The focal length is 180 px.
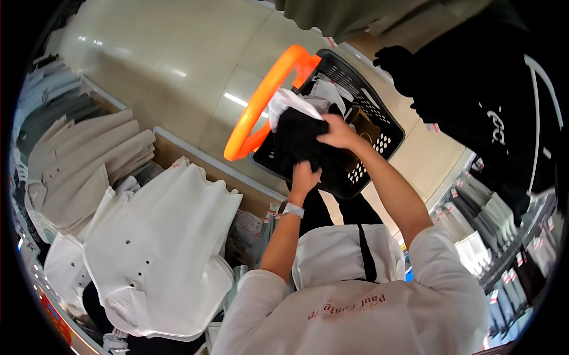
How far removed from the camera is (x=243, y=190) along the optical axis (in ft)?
3.87

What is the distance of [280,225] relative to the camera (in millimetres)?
435

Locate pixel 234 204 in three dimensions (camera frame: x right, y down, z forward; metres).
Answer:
(-0.237, 0.133, 0.745)

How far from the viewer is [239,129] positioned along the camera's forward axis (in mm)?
257

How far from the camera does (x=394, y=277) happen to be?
36.6 cm

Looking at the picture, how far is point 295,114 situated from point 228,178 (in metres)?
0.91

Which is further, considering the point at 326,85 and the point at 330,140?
the point at 326,85

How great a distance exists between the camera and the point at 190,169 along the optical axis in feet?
2.39

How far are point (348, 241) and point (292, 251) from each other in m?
0.17

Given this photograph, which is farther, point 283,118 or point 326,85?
point 326,85

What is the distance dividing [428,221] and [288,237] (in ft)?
1.07

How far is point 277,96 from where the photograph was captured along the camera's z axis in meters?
0.41

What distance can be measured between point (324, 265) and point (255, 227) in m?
0.59

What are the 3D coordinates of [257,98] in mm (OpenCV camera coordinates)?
(-45, -102, 235)

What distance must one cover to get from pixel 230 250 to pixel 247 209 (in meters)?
0.39

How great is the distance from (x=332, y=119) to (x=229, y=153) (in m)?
0.27

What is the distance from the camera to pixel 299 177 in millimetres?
496

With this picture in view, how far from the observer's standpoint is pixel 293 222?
443mm

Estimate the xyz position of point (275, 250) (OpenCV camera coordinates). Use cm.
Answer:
(-3.5, 18.4, 40.8)

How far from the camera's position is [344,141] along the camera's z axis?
0.41 meters
